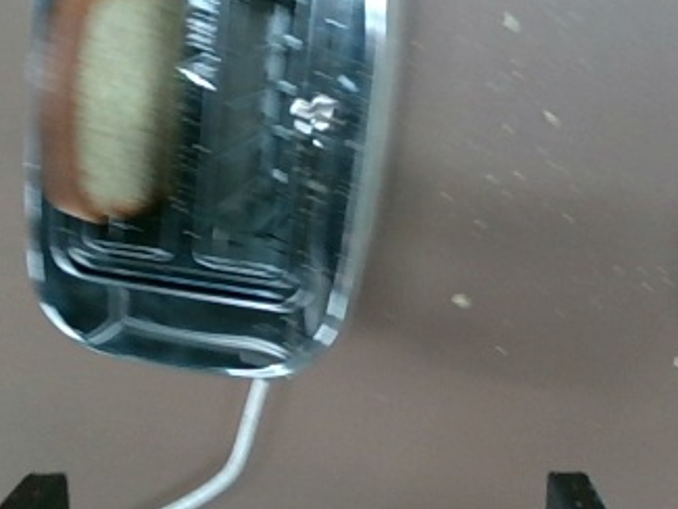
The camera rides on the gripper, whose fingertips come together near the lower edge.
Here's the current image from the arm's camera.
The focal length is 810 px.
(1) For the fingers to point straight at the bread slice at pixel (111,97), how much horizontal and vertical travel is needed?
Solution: 92 millimetres left and 83 millimetres up in the tool frame.
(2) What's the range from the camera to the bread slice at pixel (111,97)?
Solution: About 329 millimetres.
